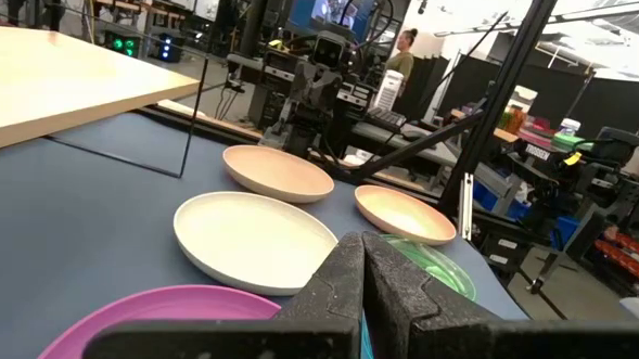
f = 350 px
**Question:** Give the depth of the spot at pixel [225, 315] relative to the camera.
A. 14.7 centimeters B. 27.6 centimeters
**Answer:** B. 27.6 centimeters

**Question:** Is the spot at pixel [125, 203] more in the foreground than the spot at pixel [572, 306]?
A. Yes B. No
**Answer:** A. Yes

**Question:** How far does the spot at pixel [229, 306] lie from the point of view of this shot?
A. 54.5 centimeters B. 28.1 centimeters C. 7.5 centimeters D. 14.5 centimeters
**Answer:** B. 28.1 centimeters

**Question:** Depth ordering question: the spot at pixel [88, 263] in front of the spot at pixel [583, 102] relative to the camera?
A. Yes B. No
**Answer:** A. Yes

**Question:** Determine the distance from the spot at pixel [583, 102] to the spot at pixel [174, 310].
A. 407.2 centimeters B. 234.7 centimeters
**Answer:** A. 407.2 centimeters

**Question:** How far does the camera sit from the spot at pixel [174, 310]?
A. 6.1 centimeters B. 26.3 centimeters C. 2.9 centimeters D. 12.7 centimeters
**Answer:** B. 26.3 centimeters

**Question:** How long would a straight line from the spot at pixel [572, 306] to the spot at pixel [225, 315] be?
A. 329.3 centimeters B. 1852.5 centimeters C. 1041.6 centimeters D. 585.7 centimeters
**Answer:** A. 329.3 centimeters

